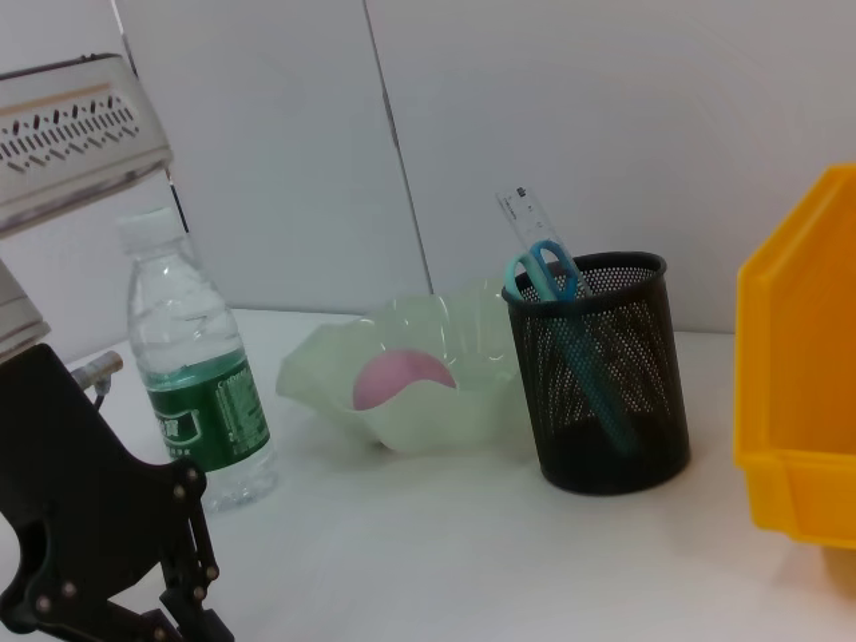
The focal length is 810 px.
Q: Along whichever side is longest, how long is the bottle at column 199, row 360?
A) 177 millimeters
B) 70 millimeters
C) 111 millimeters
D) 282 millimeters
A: A) 177 millimeters
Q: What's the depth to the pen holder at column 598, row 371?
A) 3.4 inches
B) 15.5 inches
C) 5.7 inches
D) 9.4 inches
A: B) 15.5 inches
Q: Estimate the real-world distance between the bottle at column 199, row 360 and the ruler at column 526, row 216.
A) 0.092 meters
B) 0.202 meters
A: B) 0.202 meters
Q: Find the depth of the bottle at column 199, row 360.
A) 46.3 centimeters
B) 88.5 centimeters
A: A) 46.3 centimeters
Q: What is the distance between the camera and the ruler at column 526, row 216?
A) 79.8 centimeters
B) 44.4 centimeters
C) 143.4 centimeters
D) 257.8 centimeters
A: B) 44.4 centimeters
